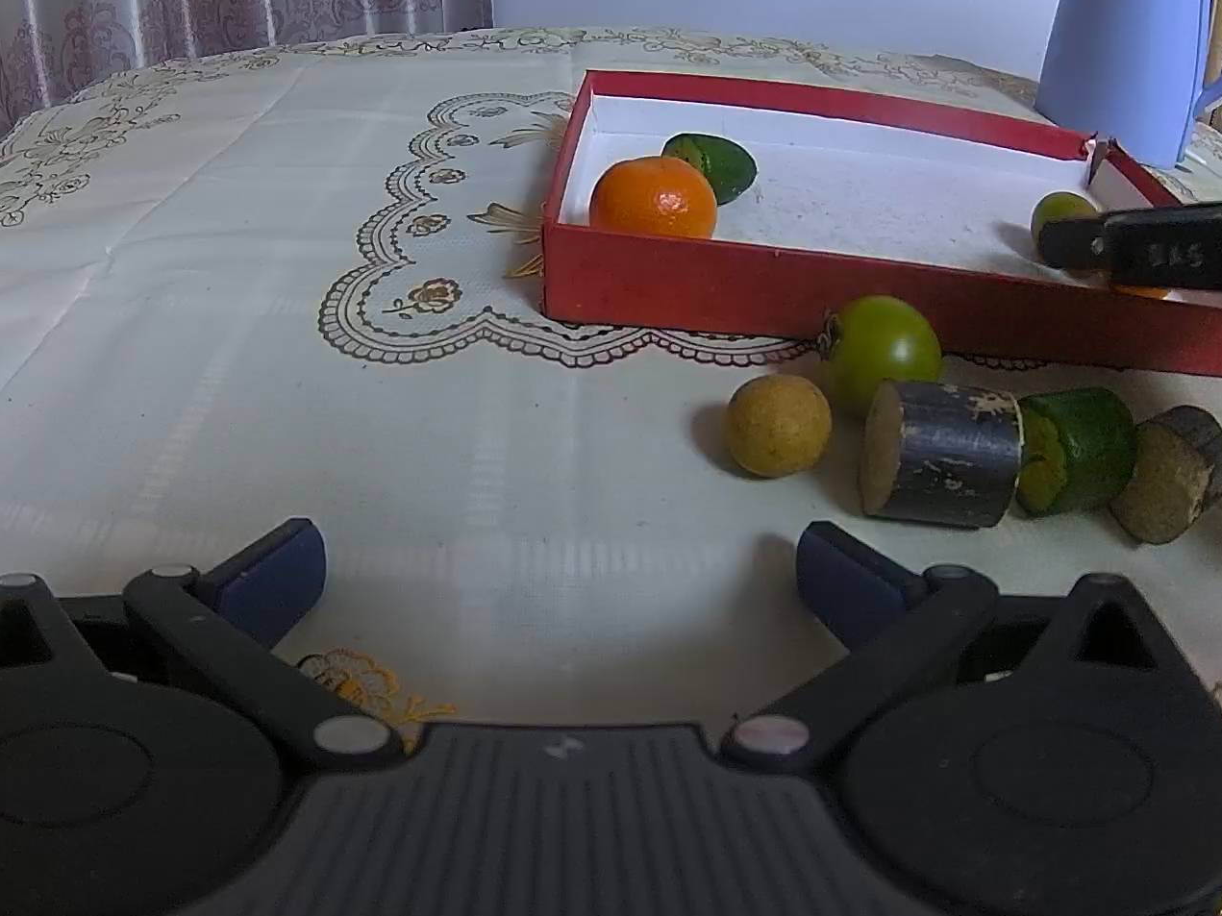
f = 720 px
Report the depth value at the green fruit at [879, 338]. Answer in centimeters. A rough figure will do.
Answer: 18 centimetres
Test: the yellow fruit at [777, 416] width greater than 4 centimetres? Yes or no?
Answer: No
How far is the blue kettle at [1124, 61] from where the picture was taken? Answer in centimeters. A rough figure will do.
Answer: 41 centimetres
